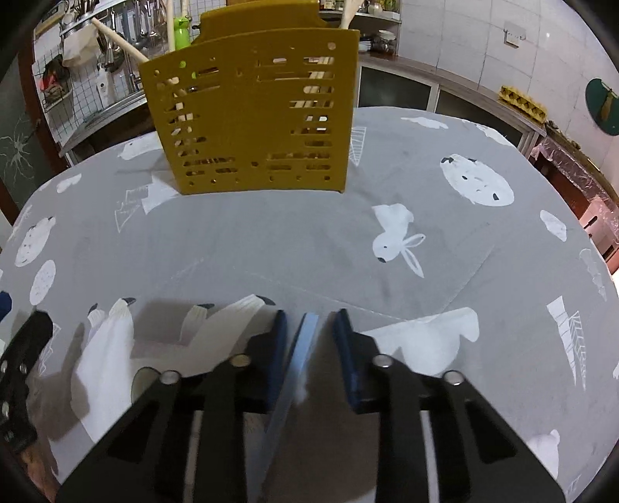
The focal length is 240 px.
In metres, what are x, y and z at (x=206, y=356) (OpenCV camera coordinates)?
(-0.056, 0.055, 0.111)

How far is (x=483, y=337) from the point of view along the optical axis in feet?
0.374

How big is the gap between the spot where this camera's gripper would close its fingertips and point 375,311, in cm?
3.6

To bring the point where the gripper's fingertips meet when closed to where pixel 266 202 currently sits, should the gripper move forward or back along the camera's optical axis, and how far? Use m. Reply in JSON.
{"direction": "forward", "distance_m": 0.054}

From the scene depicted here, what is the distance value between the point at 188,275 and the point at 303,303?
7.8 centimetres

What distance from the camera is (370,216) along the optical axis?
0.172 metres

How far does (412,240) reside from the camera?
159 mm

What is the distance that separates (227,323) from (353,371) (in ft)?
0.253

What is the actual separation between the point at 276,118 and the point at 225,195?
0.262 ft

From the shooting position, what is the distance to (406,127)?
26.7 centimetres

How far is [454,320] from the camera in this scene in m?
0.122

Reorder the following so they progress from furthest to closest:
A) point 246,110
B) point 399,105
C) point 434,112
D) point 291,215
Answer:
point 399,105, point 434,112, point 291,215, point 246,110

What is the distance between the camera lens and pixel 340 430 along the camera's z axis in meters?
0.091

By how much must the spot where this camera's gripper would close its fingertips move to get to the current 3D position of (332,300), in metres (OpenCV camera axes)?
(0.011, -0.010, 0.004)

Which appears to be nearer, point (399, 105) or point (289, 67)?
point (289, 67)

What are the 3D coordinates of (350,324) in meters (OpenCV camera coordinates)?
(0.019, 0.033, 0.107)

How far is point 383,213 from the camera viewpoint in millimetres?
174

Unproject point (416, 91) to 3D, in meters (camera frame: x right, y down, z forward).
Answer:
(0.538, -0.825, 0.915)

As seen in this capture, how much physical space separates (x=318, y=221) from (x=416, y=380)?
0.413 feet

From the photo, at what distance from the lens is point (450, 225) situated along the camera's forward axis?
16.8 centimetres

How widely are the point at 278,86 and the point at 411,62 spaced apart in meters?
1.508

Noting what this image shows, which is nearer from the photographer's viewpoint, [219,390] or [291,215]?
[219,390]

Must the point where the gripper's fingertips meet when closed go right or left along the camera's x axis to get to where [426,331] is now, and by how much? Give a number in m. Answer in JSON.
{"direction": "right", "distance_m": 0.065}

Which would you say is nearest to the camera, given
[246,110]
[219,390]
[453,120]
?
[219,390]

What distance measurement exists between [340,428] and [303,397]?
0.024 meters

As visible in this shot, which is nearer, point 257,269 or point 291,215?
point 257,269

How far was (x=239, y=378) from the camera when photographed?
0.228 feet
